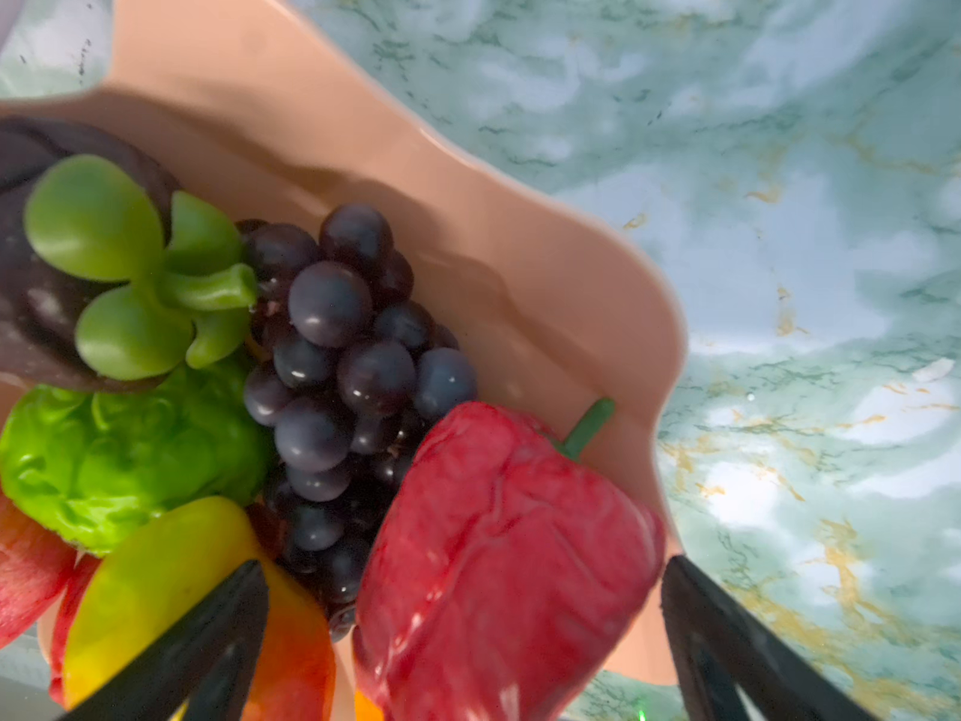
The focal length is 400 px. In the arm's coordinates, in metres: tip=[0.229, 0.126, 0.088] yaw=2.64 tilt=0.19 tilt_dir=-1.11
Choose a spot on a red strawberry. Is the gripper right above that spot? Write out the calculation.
Red strawberry: at (503, 530)
Spot straight below the gripper: (458, 579)
Error right in the picture ≈ 0.010 m
Error up in the picture ≈ 0.021 m
Picture right, in the arm's axes = (cos(yaw), sin(yaw)) = (cos(2.64), sin(2.64)) = (-0.877, 0.481)
Picture up, in the arm's axes = (-sin(yaw), cos(yaw)) = (-0.481, -0.877)
Move = error right × picture right + error up × picture up = 0.010 × (-0.877, 0.481) + 0.021 × (-0.481, -0.877) = (-0.019, -0.014) m
Goal = tip + move = (0.229, 0.126) + (-0.019, -0.014) = (0.210, 0.112) m
Length of the move = √((-0.019)² + (-0.014)²) = 0.024 m
Lined up (within 0.02 m)? 0.024 ≥ 0.02, so no
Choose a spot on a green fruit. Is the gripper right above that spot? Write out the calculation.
Green fruit: at (115, 449)
Spot straight below the gripper: (458, 579)
Error right in the picture ≈ -0.090 m
Error up in the picture ≈ 0.023 m
Picture right, in the arm's axes = (cos(yaw), sin(yaw)) = (cos(2.64), sin(2.64)) = (-0.877, 0.481)
Picture up, in the arm's axes = (-sin(yaw), cos(yaw)) = (-0.481, -0.877)
Move = error right × picture right + error up × picture up = -0.090 × (-0.877, 0.481) + 0.023 × (-0.481, -0.877) = (0.068, -0.063) m
Goal = tip + move = (0.229, 0.126) + (0.068, -0.063) = (0.297, 0.063) m
Length of the move = √(0.068² + (-0.063)²) = 0.093 m
Lined up (within 0.02 m)? 0.093 ≥ 0.02, so no
